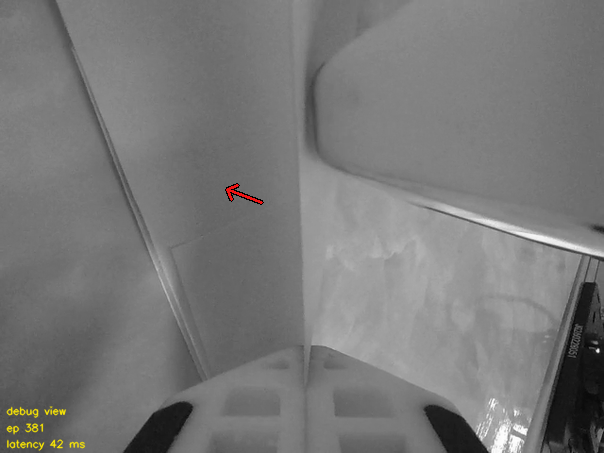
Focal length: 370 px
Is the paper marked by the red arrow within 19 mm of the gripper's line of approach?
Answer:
no
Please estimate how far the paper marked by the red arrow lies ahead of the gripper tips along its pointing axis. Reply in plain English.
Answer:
The approach-axis offset between the TCP and the paper marked by the red arrow is 13 mm.
